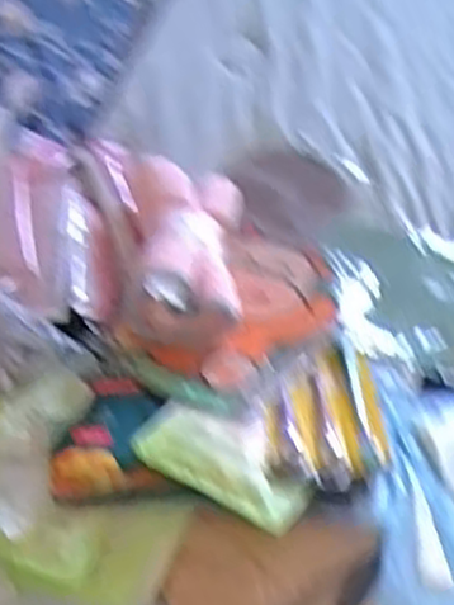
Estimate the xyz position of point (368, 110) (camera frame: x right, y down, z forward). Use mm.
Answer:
(146, -197, 1046)

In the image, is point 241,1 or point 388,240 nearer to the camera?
point 388,240

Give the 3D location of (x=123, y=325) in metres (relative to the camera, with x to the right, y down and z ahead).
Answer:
(-0.090, 0.021, 0.872)

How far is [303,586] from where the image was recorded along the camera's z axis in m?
0.77

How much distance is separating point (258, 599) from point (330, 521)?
0.08m

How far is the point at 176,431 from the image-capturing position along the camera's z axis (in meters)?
0.80

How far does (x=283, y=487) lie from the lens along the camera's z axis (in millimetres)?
780

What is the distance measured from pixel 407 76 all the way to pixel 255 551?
55.5 cm

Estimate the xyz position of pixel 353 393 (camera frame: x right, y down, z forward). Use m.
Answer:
(0.111, 0.081, 0.873)

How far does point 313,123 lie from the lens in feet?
3.37

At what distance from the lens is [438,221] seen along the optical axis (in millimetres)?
1004

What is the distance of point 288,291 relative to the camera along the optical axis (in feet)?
2.99

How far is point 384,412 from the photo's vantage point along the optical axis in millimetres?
853

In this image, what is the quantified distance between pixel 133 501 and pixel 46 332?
0.17 meters

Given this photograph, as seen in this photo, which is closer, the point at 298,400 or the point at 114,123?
the point at 298,400

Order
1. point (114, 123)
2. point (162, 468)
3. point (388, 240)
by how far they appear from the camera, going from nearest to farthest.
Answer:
point (162, 468) → point (388, 240) → point (114, 123)

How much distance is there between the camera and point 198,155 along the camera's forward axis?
103.5cm

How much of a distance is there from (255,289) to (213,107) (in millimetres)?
236

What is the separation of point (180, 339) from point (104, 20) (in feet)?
1.33

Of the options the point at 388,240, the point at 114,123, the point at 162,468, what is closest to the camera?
the point at 162,468

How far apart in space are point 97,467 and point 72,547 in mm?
65

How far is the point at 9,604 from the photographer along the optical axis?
77.3cm
